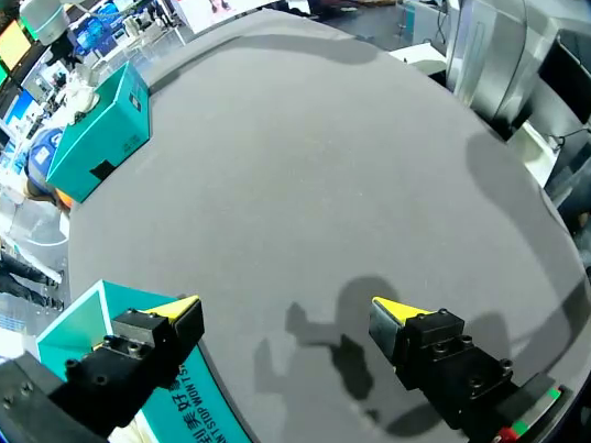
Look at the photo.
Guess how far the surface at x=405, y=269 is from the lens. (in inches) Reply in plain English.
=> The distance between the lens and the surface at x=405, y=269 is 10.1 in.
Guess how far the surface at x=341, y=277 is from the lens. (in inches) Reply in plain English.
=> The distance between the lens and the surface at x=341, y=277 is 10.6 in.
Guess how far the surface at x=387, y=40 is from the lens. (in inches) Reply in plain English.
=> The distance between the lens and the surface at x=387, y=40 is 66.0 in.
